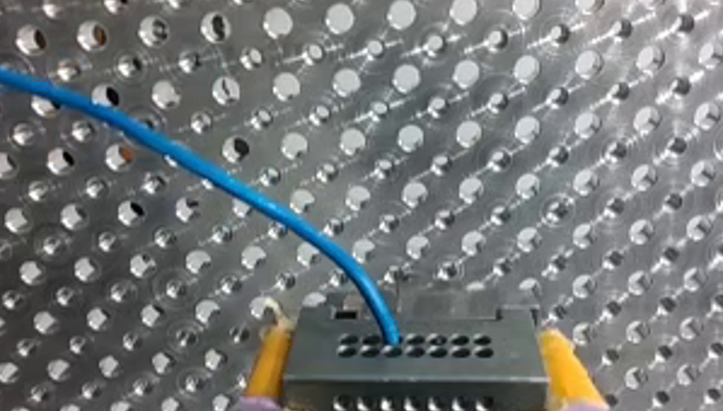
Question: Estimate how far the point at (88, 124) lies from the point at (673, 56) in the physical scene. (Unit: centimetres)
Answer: 19.7 cm.

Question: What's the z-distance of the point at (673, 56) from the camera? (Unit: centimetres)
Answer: 23.8 cm.

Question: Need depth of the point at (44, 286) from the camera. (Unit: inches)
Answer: 10.8 in.

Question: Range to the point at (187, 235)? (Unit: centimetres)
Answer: 26.5 cm.

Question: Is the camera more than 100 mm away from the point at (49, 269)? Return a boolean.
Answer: True

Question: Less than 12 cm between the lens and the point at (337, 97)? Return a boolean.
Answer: False

